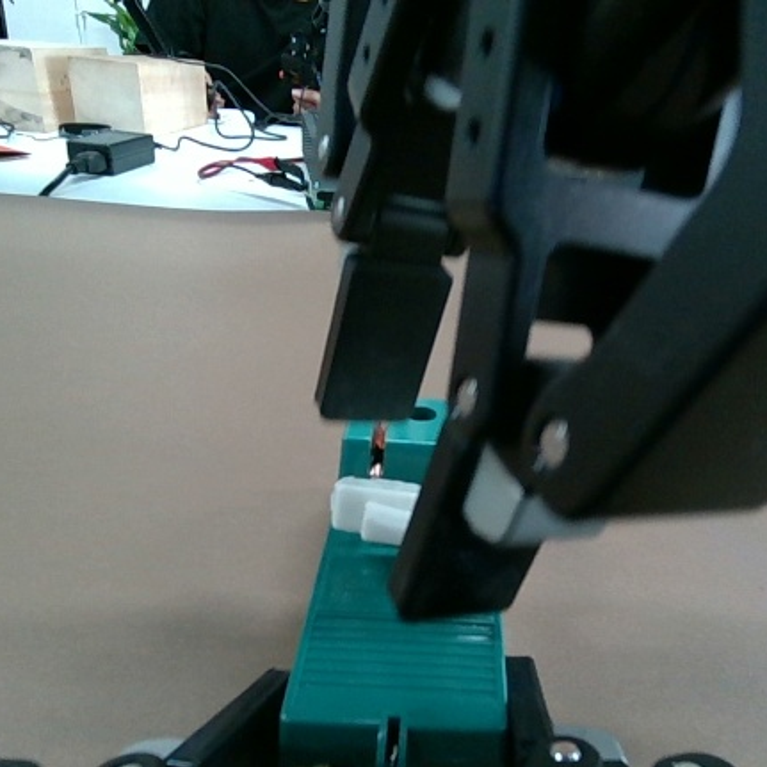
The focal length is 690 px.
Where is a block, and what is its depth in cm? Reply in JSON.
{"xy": [127, 93], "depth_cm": 86.0}
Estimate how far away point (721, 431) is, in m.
0.077
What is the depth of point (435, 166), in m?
0.136
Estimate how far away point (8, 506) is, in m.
0.213
